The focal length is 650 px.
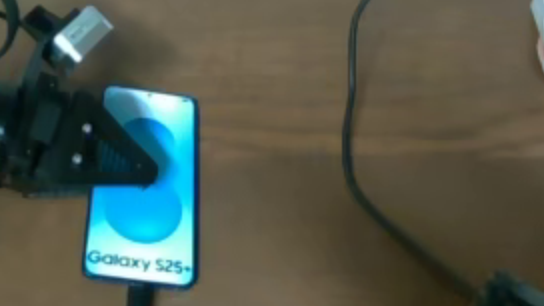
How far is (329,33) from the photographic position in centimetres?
55.0

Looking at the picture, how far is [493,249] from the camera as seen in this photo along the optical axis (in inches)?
17.30

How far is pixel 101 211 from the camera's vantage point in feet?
1.470

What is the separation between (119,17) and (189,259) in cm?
25.8

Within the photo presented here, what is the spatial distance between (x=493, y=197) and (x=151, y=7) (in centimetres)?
32.3

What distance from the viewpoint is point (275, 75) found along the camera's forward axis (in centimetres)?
53.0

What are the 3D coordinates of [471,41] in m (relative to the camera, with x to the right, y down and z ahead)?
(0.147, -0.086, 0.532)

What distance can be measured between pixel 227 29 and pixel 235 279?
0.228 metres

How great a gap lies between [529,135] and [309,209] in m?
0.155

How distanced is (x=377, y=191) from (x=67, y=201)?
224 millimetres

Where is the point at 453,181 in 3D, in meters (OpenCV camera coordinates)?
(0.115, 0.018, 0.467)

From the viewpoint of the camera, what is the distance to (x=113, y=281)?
1.413ft

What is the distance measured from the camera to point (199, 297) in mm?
432

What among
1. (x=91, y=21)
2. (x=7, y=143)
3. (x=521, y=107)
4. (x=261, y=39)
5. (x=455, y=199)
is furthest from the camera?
(x=261, y=39)

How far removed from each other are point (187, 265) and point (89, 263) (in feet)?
0.218

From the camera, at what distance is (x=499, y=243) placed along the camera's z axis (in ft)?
1.445

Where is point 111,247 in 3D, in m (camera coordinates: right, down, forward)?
(-0.110, 0.065, 0.437)

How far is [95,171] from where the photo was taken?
407 millimetres

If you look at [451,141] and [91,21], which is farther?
[451,141]

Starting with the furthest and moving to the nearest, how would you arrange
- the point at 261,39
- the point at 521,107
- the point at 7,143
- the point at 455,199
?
the point at 261,39 > the point at 521,107 > the point at 455,199 > the point at 7,143

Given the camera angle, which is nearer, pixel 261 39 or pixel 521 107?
pixel 521 107

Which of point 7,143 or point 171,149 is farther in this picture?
point 171,149

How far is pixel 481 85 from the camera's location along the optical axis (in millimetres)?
509
